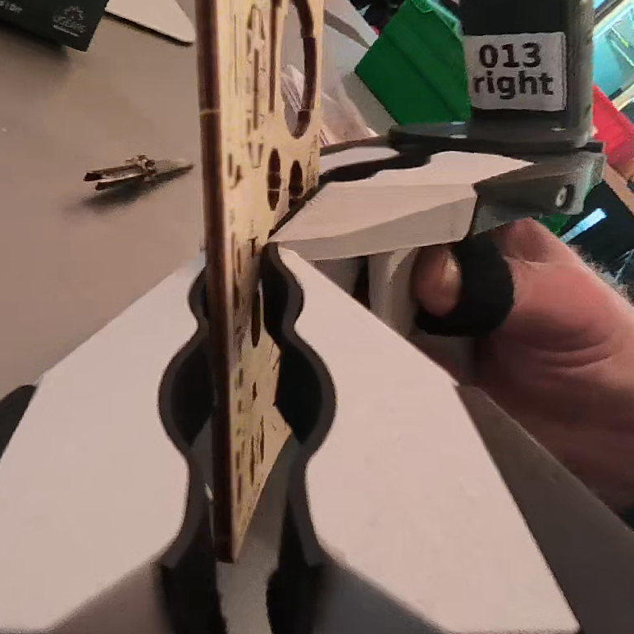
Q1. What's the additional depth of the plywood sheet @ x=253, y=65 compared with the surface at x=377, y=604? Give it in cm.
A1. 6.1

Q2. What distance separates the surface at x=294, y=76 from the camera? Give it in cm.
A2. 31.0

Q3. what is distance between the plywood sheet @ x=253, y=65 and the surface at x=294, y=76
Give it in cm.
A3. 19.3

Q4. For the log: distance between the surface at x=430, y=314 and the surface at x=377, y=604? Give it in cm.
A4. 15.3

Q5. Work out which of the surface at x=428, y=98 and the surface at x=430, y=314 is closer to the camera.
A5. surface at x=430, y=314

